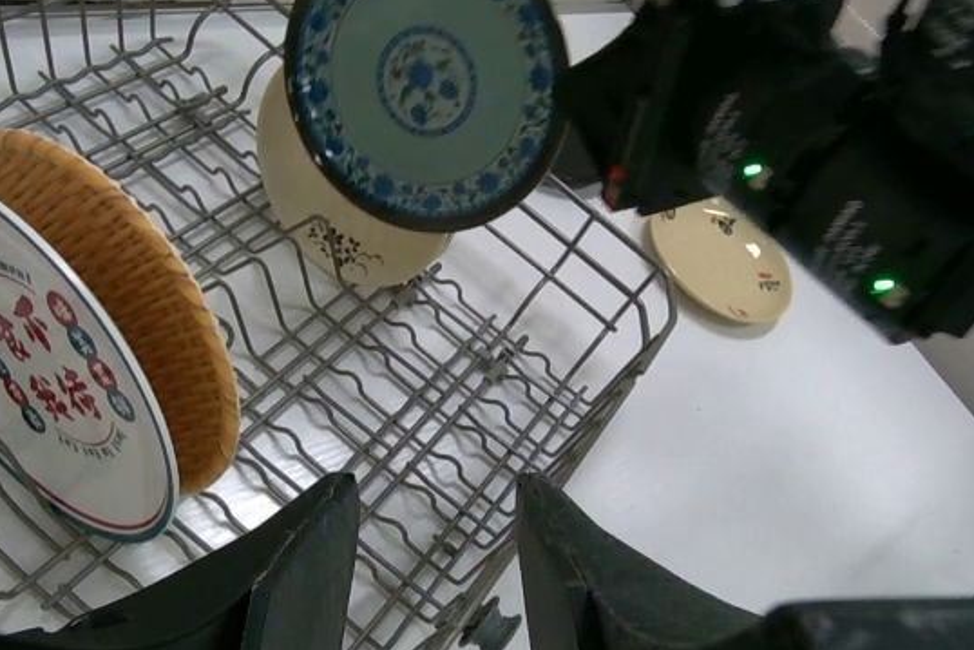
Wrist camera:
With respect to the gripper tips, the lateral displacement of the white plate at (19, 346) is 0.185 meters left.
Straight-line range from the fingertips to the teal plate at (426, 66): 0.286 meters.
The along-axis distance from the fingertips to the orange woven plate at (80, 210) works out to 0.138 meters.
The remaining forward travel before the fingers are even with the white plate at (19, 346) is 0.131 meters.
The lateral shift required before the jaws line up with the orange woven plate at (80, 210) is 0.133 meters left.
